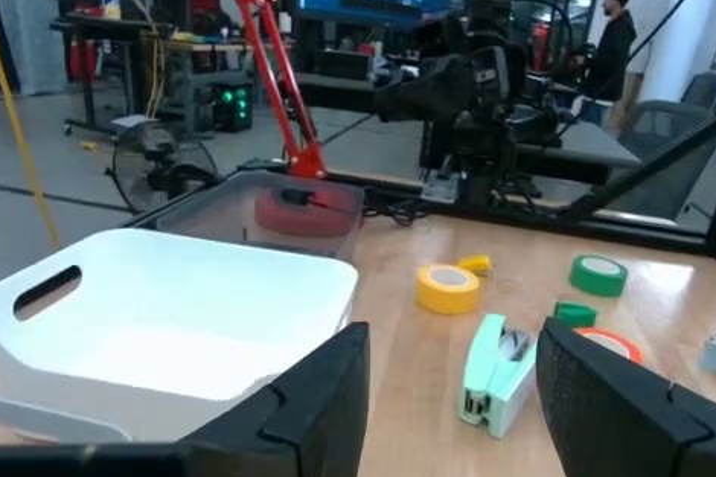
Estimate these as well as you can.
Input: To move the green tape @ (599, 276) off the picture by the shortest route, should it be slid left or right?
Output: right
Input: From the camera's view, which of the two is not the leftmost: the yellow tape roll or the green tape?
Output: the green tape
